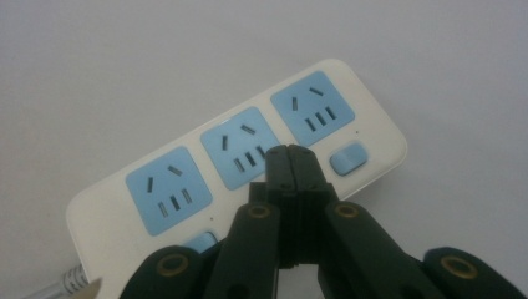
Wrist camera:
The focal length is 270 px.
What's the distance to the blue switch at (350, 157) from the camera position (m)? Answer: 0.133 m
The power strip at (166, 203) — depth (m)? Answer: 0.129 m
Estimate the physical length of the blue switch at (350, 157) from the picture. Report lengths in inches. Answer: 0.7 in
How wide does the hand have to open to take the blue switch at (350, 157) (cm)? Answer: 1.1 cm
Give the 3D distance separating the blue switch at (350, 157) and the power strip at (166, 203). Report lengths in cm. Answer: 9.2 cm
